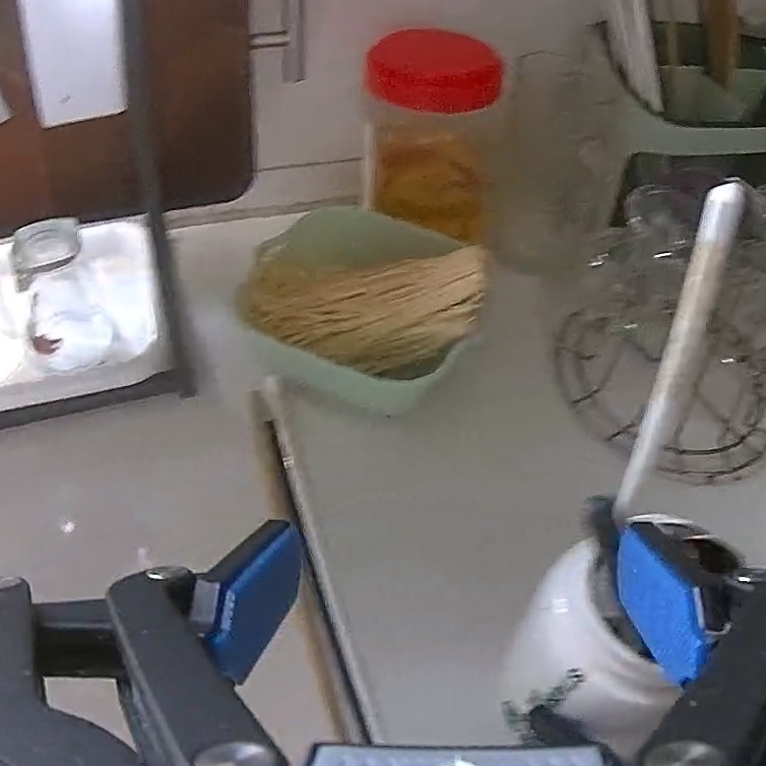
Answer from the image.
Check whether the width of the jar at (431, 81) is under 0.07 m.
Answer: nope
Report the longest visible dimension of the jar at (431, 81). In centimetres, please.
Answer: 13.8 cm
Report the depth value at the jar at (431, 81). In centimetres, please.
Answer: 45.4 cm
